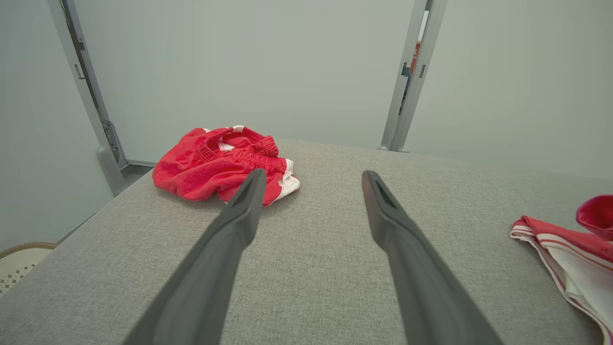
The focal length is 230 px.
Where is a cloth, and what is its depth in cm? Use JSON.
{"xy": [218, 168], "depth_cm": 27.7}
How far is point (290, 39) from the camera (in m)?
0.64
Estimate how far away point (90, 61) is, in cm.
71.0
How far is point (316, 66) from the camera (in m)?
0.67
